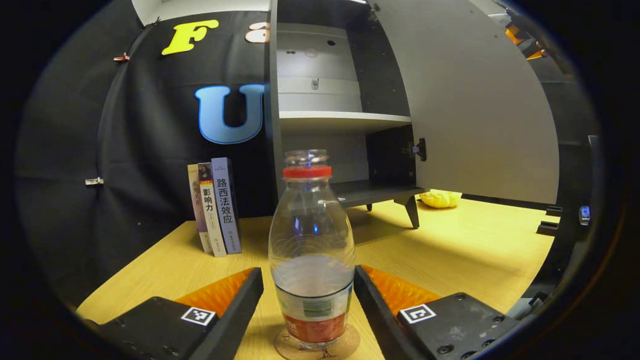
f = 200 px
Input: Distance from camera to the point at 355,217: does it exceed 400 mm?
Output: Yes.
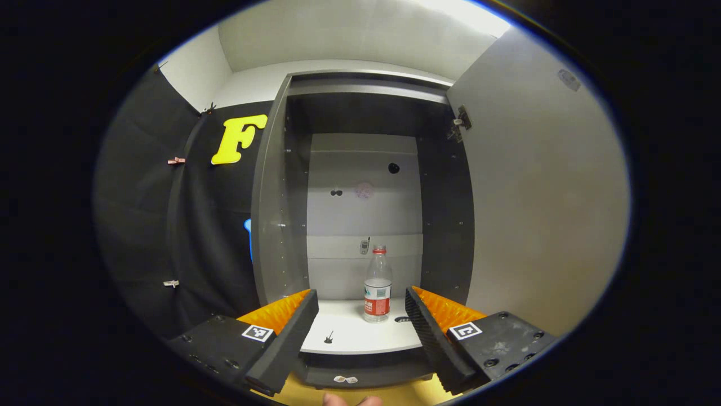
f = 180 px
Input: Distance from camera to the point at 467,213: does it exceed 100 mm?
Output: Yes.
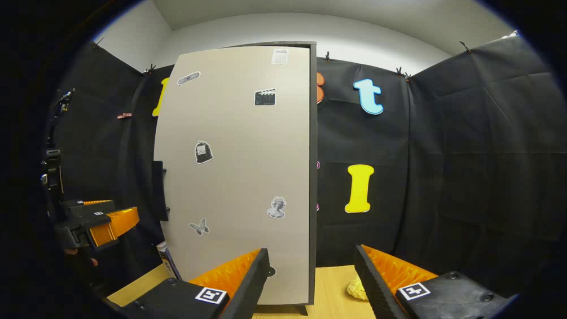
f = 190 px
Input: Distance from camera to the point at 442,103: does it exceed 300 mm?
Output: Yes.
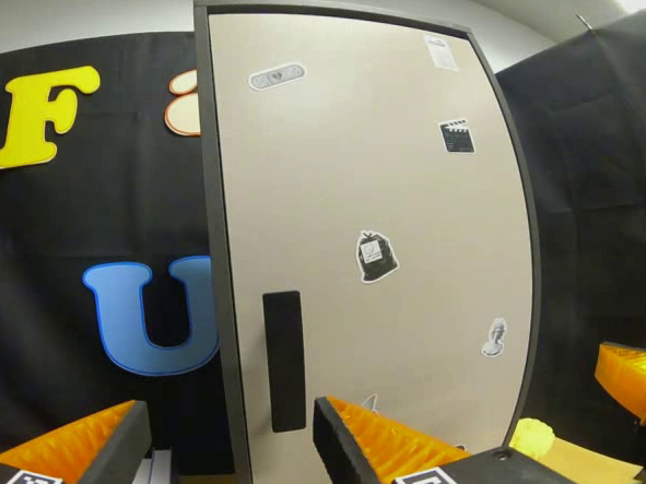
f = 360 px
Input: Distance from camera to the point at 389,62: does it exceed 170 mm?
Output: Yes.
